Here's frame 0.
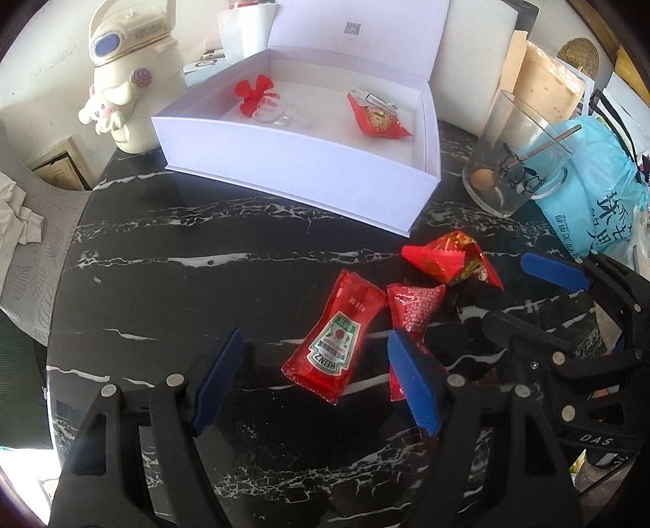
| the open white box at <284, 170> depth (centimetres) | 16.4 |
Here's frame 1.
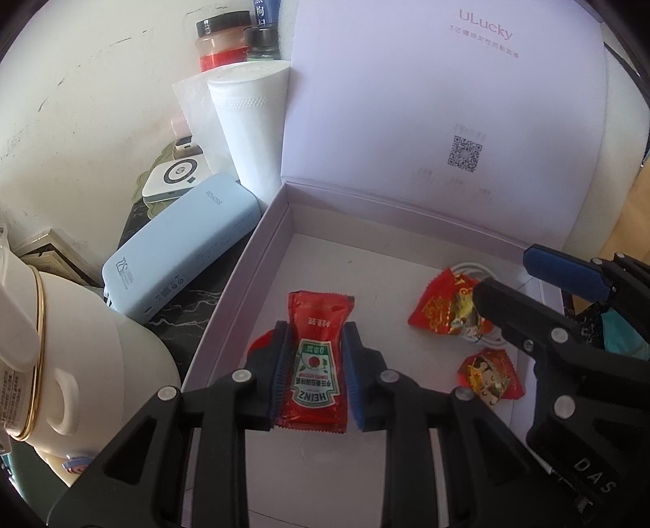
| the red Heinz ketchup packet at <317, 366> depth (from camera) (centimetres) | 10.8 |
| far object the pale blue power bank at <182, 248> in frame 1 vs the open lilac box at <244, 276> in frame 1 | pale blue power bank |
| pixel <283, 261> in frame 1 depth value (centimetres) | 19.3 |
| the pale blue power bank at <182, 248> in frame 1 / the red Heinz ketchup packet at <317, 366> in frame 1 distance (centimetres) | 13.4 |
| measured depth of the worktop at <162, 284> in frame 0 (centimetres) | 14.4 |
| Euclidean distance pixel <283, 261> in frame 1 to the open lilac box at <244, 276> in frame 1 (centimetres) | 5.7 |
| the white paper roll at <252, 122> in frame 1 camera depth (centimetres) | 13.6 |
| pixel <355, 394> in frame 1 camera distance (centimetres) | 7.6 |
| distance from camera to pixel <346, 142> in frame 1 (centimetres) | 13.8 |
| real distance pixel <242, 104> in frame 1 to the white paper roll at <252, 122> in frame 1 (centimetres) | 1.4 |
